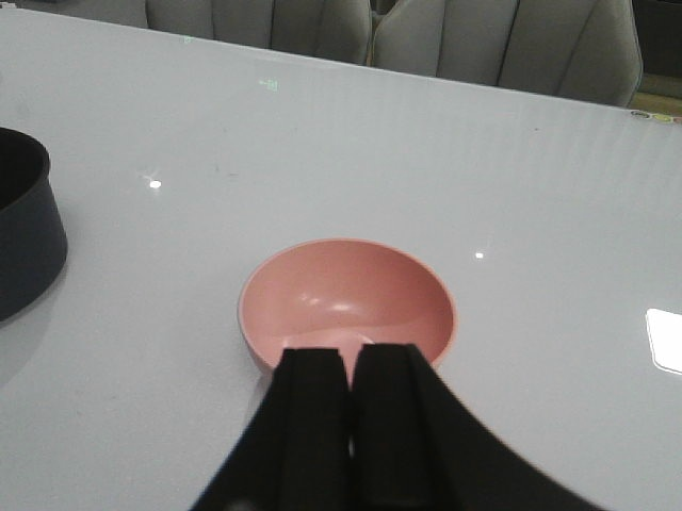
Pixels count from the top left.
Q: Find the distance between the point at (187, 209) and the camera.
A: 508 mm
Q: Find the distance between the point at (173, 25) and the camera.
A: 1117 mm
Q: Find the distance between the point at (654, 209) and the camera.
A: 564 mm
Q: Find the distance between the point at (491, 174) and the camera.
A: 603 mm
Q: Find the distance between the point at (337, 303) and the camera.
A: 392 mm
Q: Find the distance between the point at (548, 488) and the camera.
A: 68 mm
